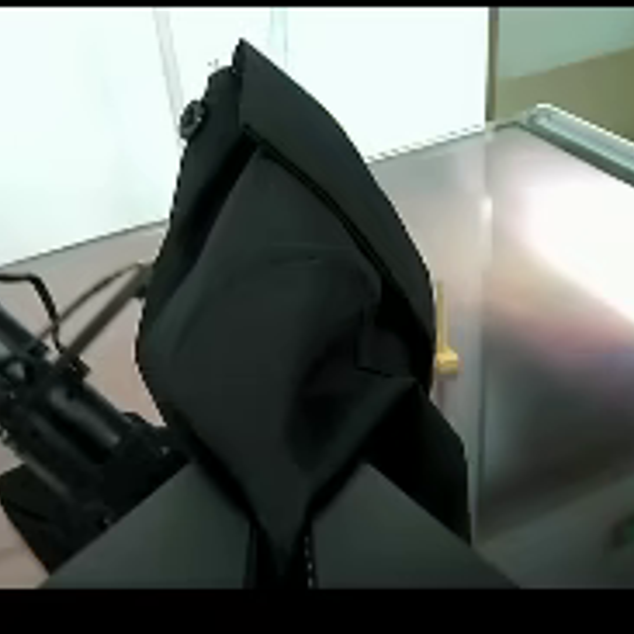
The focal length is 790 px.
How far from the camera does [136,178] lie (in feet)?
3.609

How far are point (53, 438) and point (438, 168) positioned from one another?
0.782 metres

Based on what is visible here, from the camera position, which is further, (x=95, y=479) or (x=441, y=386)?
(x=441, y=386)

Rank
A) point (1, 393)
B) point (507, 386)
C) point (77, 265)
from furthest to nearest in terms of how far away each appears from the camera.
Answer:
point (77, 265)
point (507, 386)
point (1, 393)

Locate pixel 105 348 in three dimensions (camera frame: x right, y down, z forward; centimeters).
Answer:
(-22.4, 3.3, 83.3)

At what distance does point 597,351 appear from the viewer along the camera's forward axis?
2.431ft

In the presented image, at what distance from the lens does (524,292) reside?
0.837 meters

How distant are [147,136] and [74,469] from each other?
68.5 centimetres

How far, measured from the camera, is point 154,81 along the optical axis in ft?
3.447

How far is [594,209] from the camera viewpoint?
38.66 inches

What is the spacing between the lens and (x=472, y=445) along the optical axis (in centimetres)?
65.0

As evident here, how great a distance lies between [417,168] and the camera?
1142 mm

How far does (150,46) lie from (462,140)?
0.475 m

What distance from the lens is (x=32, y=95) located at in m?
0.992

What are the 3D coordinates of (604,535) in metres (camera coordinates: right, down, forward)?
(0.200, 0.153, 0.562)

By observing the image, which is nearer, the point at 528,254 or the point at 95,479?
the point at 95,479

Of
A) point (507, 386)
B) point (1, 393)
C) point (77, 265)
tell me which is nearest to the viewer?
point (1, 393)

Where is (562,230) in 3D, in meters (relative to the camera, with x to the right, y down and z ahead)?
(0.285, -0.100, 0.943)

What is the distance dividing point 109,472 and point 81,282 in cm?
54.3

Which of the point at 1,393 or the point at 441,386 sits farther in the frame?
the point at 441,386

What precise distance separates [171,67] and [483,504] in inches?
28.32

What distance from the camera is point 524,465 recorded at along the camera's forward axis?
2.056 ft

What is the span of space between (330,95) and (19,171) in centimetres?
47.3
